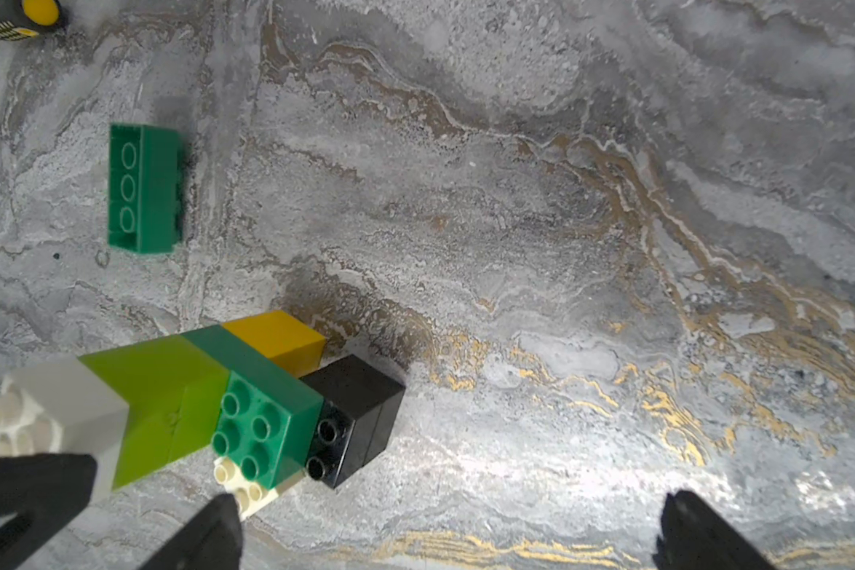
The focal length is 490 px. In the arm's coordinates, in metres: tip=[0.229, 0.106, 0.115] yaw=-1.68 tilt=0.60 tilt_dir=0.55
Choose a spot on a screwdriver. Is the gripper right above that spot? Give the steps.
Screwdriver: pixel (6, 14)
Going straight down, the gripper lands at: (565, 382)
Error right in the picture ≈ -0.334 m
Error up in the picture ≈ 0.179 m
Picture right, in the arm's axes = (cos(yaw), sin(yaw)) = (cos(-1.68), sin(-1.68)) = (-0.109, -0.994)
Picture up, in the arm's axes = (-sin(yaw), cos(yaw)) = (0.994, -0.109)
Move = error right × picture right + error up × picture up = -0.334 × (-0.109, -0.994) + 0.179 × (0.994, -0.109) = (0.214, 0.312) m
New position = tip + move = (0.229, 0.106) + (0.214, 0.312) = (0.443, 0.418) m
Length of the move = √(0.214² + 0.312²) = 0.378 m
Lined up (within 0.02 m)? 0.378 ≥ 0.02, so no
